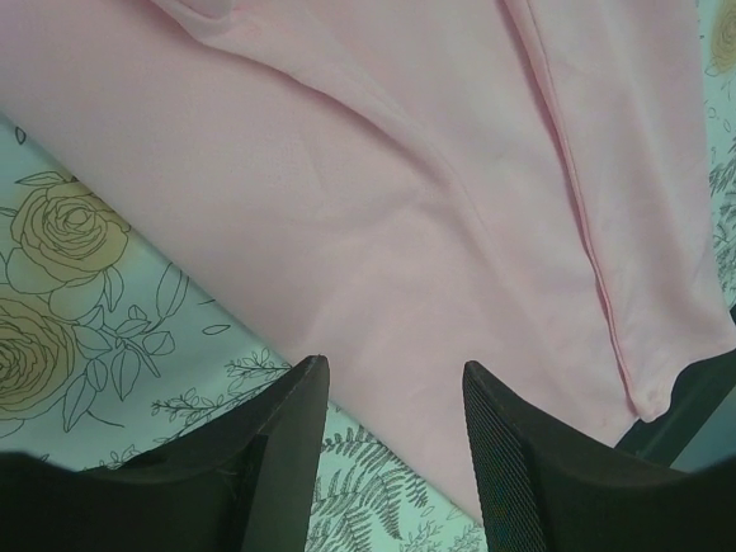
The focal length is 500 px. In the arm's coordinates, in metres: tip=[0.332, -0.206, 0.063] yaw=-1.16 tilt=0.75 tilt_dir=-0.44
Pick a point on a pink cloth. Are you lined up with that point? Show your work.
Pink cloth: pixel (415, 189)
Going straight down, the gripper lands at: (319, 314)
Offset right in the image ≈ 0.042 m
Offset up in the image ≈ 0.042 m
Image right, in the arm's axes = (cos(yaw), sin(yaw)) = (cos(-1.16), sin(-1.16)) = (0.399, -0.917)
Image up, in the arm's axes = (-sin(yaw), cos(yaw)) = (0.917, 0.399)
Move = offset right × image right + offset up × image up = 0.042 × (0.399, -0.917) + 0.042 × (0.917, 0.399) = (0.055, -0.022) m
Target = tip + move = (0.332, -0.206) + (0.055, -0.022) = (0.387, -0.228) m
Length of the move = √(0.055² + (-0.022)²) = 0.059 m
Lined up (within 0.02 m)? 0.059 ≥ 0.02, so no
